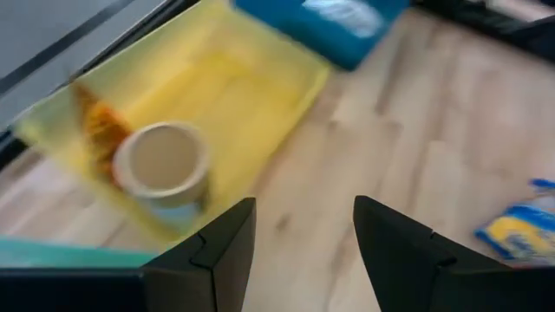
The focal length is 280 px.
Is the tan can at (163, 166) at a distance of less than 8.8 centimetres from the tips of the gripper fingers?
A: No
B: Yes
A
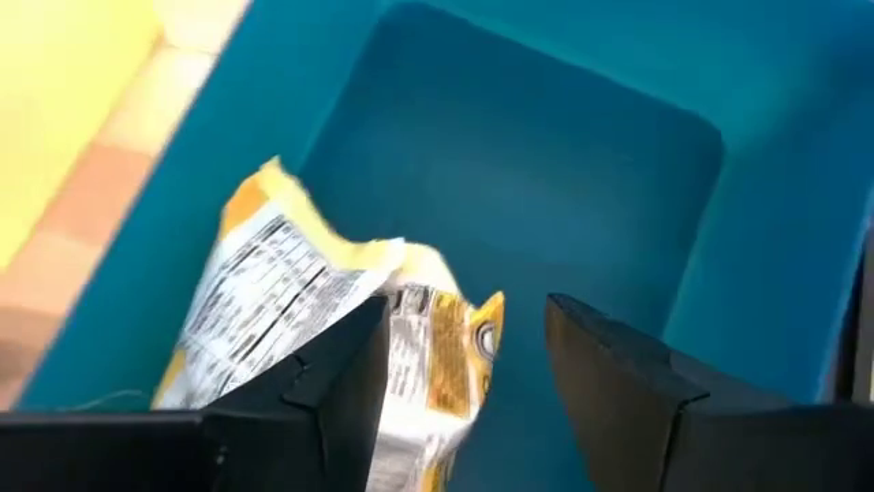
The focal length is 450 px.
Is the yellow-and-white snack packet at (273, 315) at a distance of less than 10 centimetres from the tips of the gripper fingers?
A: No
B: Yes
B
